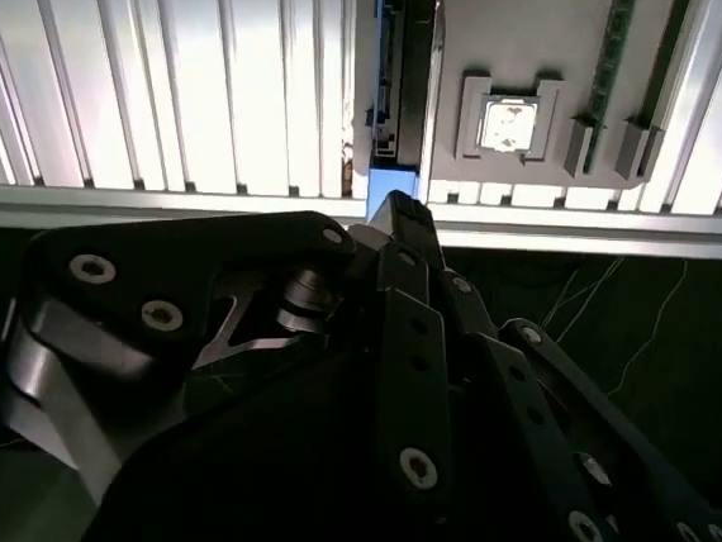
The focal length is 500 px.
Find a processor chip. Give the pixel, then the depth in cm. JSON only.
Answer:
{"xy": [507, 126], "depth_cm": 32.2}

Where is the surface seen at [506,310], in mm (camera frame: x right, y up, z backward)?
(405, -111, -1401)

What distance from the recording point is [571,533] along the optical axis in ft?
0.217

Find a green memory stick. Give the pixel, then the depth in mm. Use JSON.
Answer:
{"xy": [612, 47], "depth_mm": 292}

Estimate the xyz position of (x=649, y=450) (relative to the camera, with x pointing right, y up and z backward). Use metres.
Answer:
(0.057, -0.035, -0.098)

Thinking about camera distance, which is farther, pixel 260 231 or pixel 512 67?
pixel 512 67

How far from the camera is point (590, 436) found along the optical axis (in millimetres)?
104

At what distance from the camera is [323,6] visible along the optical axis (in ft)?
1.020

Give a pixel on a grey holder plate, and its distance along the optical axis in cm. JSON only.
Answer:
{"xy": [531, 8], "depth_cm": 29.6}

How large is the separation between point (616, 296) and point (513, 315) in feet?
0.934

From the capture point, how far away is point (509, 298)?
54.44 inches

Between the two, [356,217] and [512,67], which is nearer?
[512,67]

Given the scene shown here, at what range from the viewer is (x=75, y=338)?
7.0cm

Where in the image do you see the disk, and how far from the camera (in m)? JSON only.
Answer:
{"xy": [403, 79], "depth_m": 0.186}

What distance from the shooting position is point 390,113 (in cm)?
19.2

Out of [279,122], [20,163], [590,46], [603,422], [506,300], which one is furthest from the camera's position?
[506,300]

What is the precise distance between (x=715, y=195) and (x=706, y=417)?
160.5cm

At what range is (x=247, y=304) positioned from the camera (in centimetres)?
10.6

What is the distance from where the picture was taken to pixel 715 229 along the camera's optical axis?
37.8cm

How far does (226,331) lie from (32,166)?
0.364m
